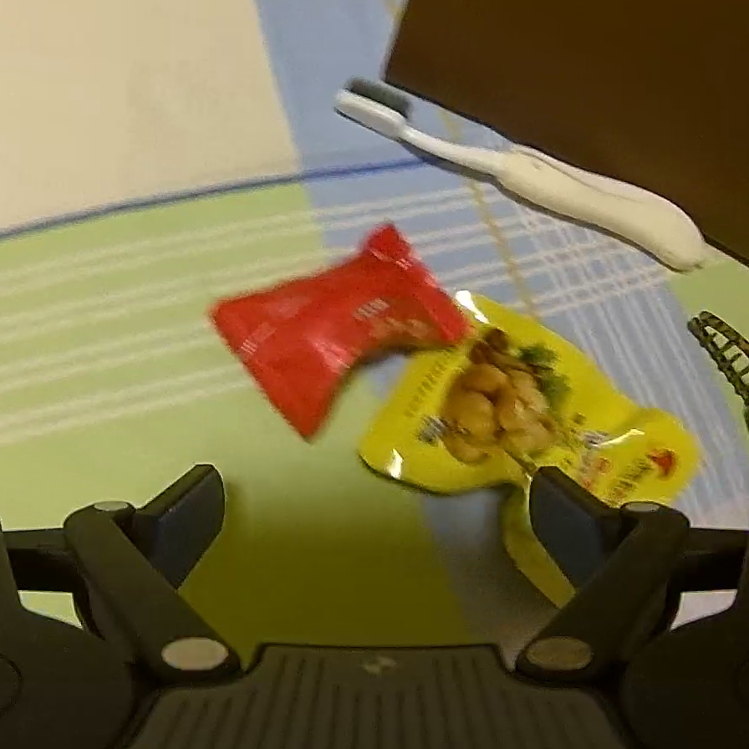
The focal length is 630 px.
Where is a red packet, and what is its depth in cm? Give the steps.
Location: (332, 336)
Edges: (252, 377), (426, 267)
Size in the image = sqrt((426 - 252)^2 + (377 - 267)^2) = 206 px
Physical size ≈ 6.9 cm
Distance = focal length * physical size / size in the image = 630 * 6.9 / 206 = 21.1 cm
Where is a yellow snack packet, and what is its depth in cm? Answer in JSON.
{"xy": [516, 411], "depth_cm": 19.7}
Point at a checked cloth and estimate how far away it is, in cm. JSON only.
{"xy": [98, 68], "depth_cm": 23.1}
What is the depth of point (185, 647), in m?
0.062
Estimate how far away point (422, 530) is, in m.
0.192
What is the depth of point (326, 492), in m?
0.190
